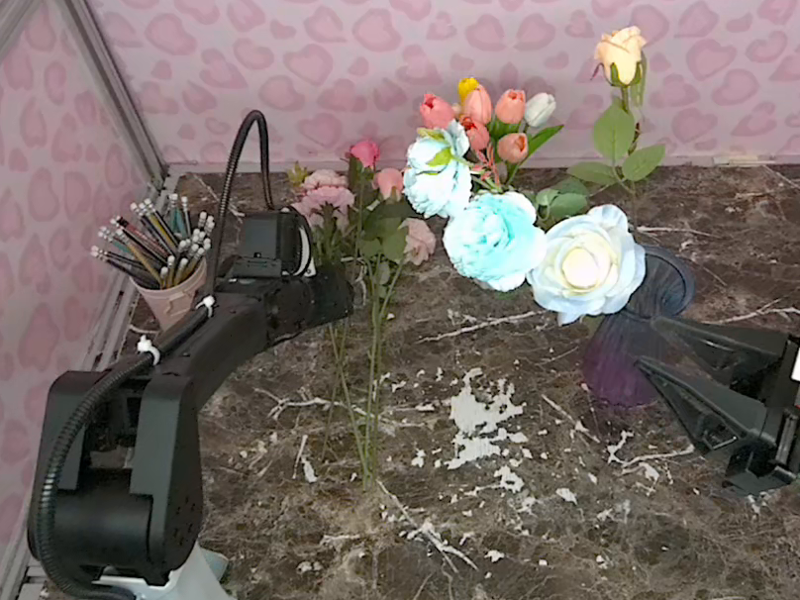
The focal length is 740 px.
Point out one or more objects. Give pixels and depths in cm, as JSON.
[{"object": "teal carnation flower", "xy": [495, 236], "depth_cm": 55.4}, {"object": "white cream rose", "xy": [586, 266], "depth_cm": 55.3}, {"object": "peach rose stem", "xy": [620, 53], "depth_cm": 73.9}, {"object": "pink tulip bunch", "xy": [504, 134], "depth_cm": 83.4}, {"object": "small teal white flower", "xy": [438, 172], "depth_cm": 52.3}]
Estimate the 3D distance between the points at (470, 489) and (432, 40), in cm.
63.0
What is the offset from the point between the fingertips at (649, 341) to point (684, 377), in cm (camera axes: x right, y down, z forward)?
1.6, 1.8, -2.4
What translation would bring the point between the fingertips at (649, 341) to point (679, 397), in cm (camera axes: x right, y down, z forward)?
1.9, 3.6, -0.2
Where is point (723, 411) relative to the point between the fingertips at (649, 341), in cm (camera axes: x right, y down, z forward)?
3.5, 3.6, -3.6
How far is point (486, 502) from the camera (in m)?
0.882
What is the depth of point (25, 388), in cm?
93.9
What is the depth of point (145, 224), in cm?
96.9
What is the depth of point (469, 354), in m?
1.011
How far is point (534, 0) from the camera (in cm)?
104.8
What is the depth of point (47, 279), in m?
0.990
